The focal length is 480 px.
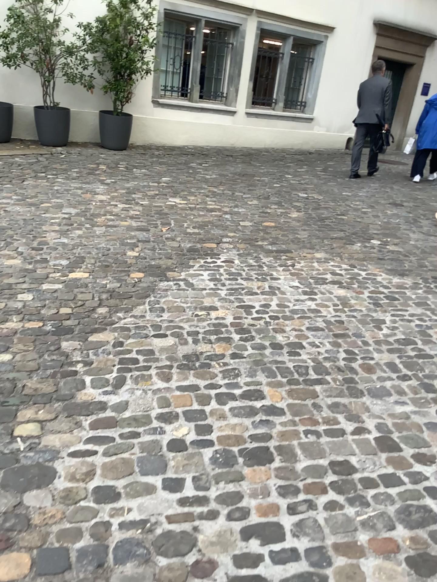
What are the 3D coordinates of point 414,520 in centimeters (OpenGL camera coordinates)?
(64, -77, -158)

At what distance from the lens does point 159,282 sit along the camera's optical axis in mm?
3197

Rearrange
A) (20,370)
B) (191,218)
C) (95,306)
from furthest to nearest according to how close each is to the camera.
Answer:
(191,218), (95,306), (20,370)

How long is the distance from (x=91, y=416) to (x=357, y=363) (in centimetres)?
134

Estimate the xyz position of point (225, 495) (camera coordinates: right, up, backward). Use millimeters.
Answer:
(26, -707, -1616)

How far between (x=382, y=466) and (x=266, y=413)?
49 cm

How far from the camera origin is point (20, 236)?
12.4 ft

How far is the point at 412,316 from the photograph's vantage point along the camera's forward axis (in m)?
3.04

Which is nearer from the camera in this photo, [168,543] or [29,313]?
[168,543]

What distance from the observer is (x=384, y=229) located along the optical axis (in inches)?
193

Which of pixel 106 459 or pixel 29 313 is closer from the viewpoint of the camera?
pixel 106 459

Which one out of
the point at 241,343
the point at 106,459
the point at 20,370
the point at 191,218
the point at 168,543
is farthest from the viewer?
the point at 191,218

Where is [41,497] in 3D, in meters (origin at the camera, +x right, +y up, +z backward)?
(-0.57, -0.69, -1.55)

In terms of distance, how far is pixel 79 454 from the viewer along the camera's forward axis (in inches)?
68.1

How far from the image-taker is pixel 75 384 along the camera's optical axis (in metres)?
2.12

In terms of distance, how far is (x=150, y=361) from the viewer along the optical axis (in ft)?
7.62

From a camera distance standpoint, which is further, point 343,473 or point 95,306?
point 95,306

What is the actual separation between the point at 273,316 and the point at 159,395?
3.39 feet

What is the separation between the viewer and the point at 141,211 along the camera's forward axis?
15.5ft

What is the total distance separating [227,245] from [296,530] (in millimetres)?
2723

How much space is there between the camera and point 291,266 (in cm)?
370

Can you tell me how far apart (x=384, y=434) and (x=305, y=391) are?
0.39 metres

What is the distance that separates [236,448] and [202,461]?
15cm
